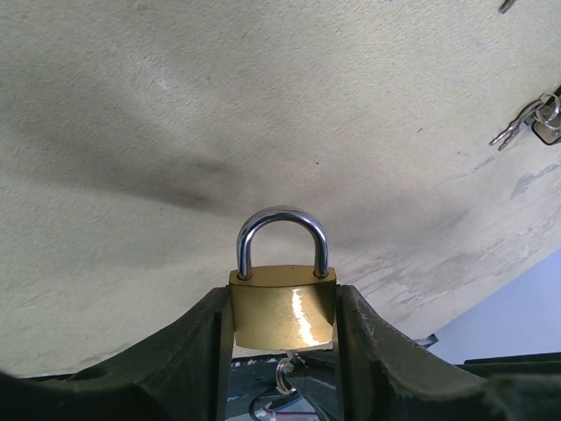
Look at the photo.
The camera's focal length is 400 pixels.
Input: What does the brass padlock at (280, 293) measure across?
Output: 37 mm
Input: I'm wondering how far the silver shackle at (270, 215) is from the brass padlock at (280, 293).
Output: 28 mm
